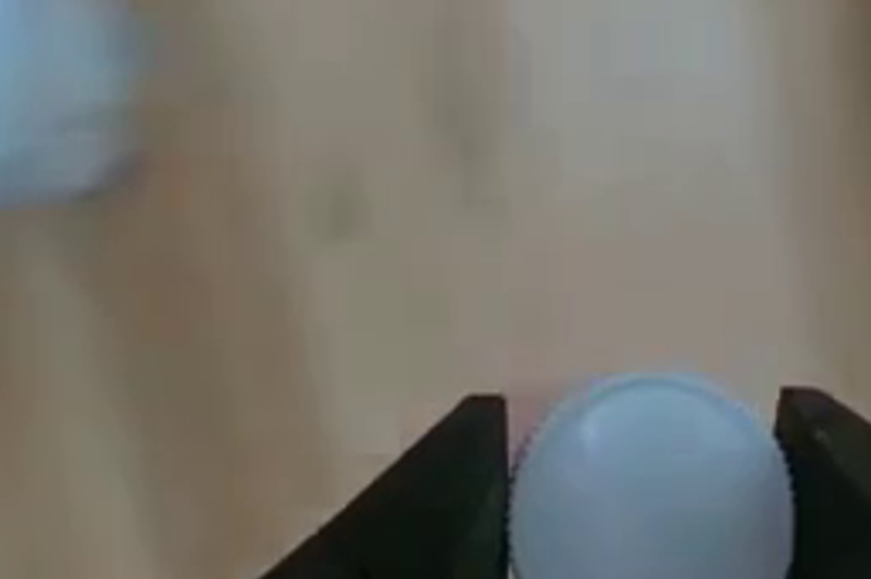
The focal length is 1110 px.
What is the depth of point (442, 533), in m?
0.08
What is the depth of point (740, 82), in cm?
20.4
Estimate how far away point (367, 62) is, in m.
0.20
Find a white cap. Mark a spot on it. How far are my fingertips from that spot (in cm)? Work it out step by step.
Where the fingertips would meet: pixel (635, 444), depth ~ 10.9 cm
White cap: pixel (652, 526), depth ~ 9.2 cm
Ahead = object depth - fingertip depth = 9.2 - 10.9 = -1.7 cm
Right of the fingertips ~ 0.0 cm
Down from the fingertips ~ 0.4 cm
Straight-line distance = sqrt(ahead**2 + right**2 + down**2) = sqrt((-1.7)**2 + 0.0**2 + 0.4**2) = 1.7 cm
